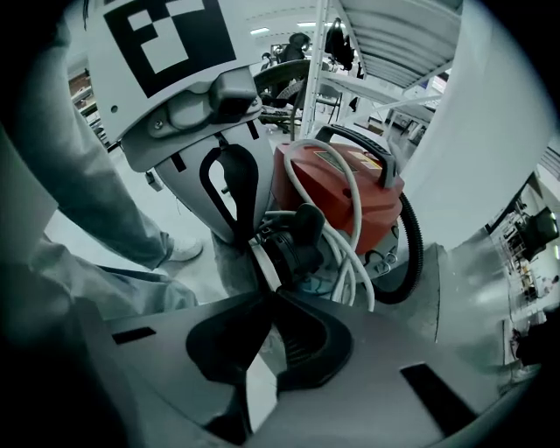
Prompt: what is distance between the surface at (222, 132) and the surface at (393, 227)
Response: 31cm

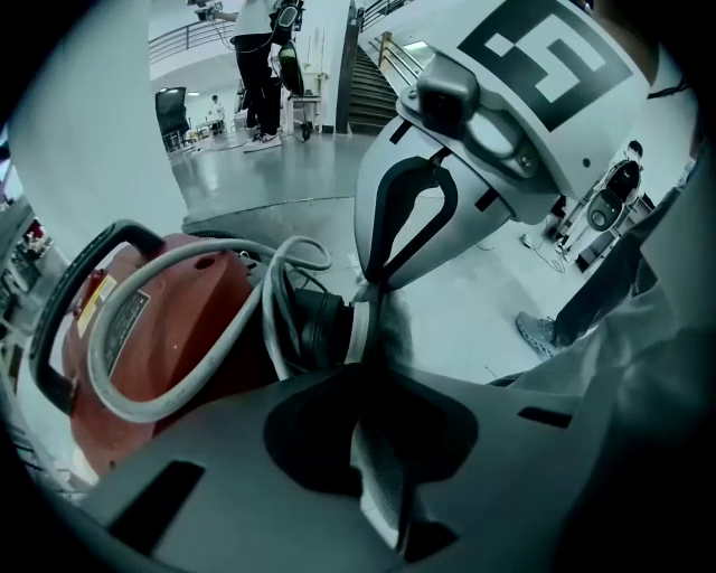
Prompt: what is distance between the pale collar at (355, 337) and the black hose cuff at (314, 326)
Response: 3cm

